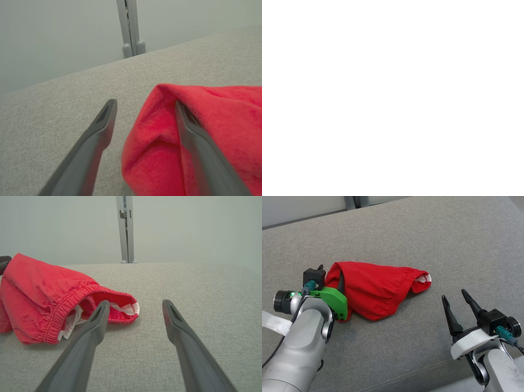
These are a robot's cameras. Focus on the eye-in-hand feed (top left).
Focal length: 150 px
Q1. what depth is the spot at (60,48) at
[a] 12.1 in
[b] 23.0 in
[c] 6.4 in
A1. [b] 23.0 in

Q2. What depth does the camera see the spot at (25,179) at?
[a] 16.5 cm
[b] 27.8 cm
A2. [a] 16.5 cm

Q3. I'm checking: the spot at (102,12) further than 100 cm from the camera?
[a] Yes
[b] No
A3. [b] No

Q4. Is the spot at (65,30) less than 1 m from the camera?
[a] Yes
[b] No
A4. [a] Yes

